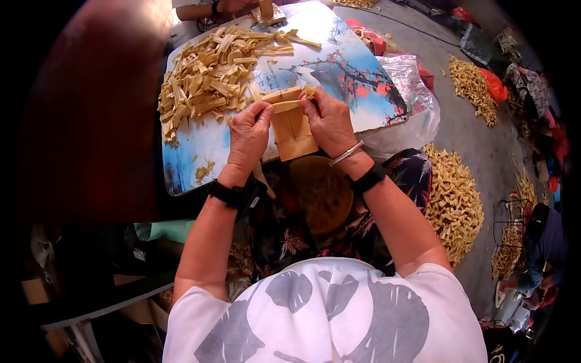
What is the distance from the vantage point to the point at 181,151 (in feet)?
1.241

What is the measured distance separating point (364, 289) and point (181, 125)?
0.506 m

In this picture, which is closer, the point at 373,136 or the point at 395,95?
the point at 395,95

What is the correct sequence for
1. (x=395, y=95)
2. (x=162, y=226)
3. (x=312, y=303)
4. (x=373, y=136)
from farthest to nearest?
(x=162, y=226) → (x=373, y=136) → (x=395, y=95) → (x=312, y=303)

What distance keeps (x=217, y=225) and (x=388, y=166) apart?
1.318 ft

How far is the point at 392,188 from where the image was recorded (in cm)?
25.4

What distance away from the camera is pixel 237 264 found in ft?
2.646

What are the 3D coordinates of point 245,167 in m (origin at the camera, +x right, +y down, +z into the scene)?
(-0.068, -0.046, 0.276)

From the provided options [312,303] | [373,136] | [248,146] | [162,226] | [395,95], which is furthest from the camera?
[162,226]

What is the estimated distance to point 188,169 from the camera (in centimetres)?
37.3

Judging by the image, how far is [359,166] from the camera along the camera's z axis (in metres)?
0.259

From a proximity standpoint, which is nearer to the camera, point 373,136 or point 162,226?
point 373,136

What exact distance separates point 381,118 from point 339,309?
14.14 inches

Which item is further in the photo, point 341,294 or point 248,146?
point 248,146

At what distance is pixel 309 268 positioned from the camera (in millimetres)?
307

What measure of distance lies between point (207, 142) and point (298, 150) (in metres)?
0.206

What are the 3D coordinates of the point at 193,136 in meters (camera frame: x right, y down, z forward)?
(-0.226, -0.143, 0.378)

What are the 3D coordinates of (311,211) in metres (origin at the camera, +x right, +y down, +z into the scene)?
(0.071, 0.047, 0.623)

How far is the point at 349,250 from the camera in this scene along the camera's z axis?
447mm

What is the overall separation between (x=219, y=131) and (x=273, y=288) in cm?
33.0

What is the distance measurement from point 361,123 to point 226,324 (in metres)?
0.416

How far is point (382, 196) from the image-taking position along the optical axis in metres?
0.255

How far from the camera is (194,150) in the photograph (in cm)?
37.5
